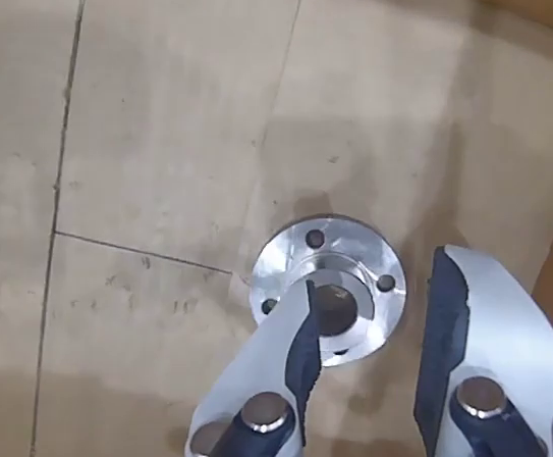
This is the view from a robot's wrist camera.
### Where along the depth axis is the surface at [329, 163], counting from the camera? Tell me briefly.
Approximately 171 millimeters.

### Depth check: is the surface at [289, 0] in front of the surface at [29, 322] from the camera's point of view? (yes/no)
Yes

### What depth would a depth sensor at the camera report for the round metal flange at pixel [363, 248]? Tell me briefly.
Close to 170 millimeters.

### Using depth, how far is the round metal flange at pixel [363, 248] from the surface at [155, 125]? Tell me briefly.
Roughly 77 millimeters in a straight line.

### Please tell me the depth of the surface at [190, 119] as seen from the camera. Tell me briefly.
Estimated at 170 millimeters.

### Work out how far the surface at [539, 133] is from the surface at [329, 163]. Answer in a sentence.
They're about 77 millimeters apart.

### Tell me how far into the scene the surface at [317, 115] sits, measured from the camera. Tell me briefly.
About 169 millimeters from the camera.

### Tell me the distance from the camera to the surface at [155, 125]. Tell me briefly.
Somewhere near 172 millimeters.

